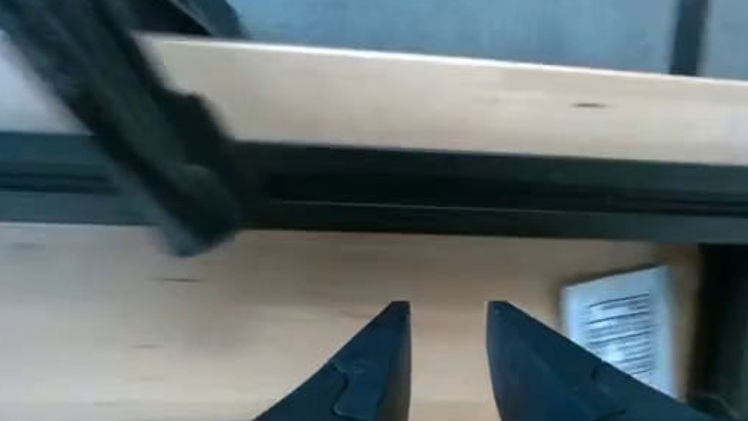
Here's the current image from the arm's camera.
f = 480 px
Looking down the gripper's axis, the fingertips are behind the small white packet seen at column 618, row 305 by 3.6 centimetres.
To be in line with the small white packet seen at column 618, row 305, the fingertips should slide 5.4 centimetres to the right.
